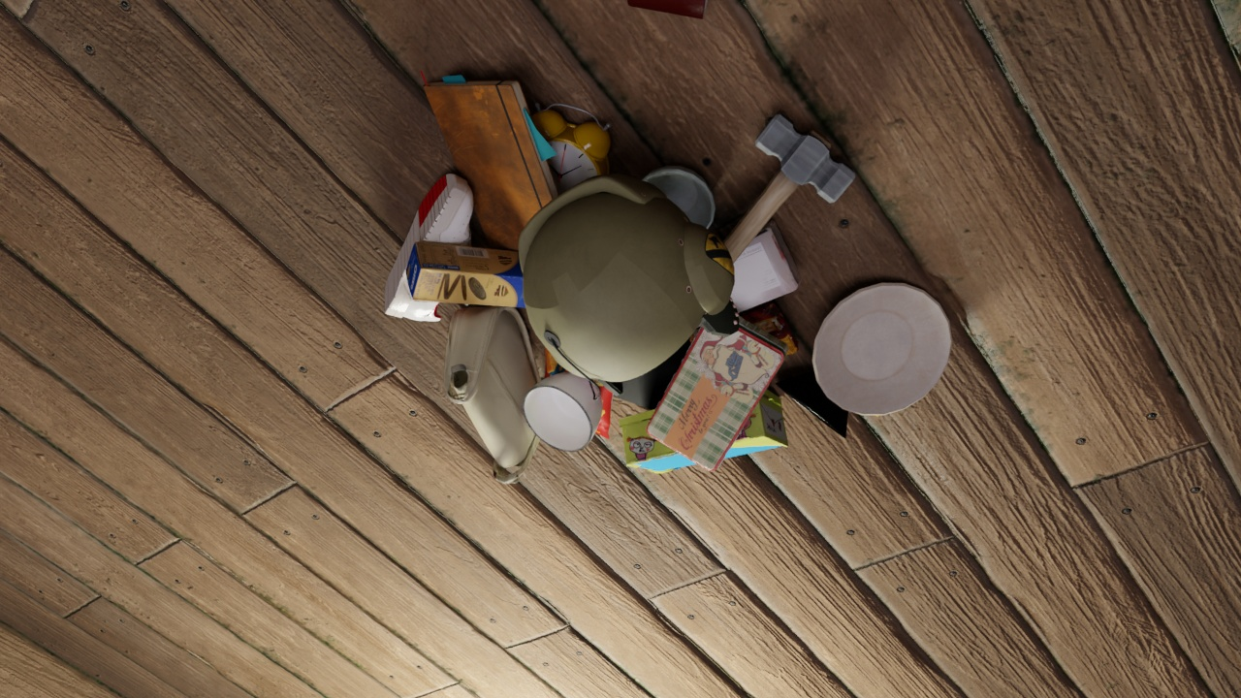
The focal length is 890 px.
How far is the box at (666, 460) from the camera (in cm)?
130.5
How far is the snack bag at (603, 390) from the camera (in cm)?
133.6
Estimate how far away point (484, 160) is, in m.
1.103
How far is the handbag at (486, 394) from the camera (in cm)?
130.2
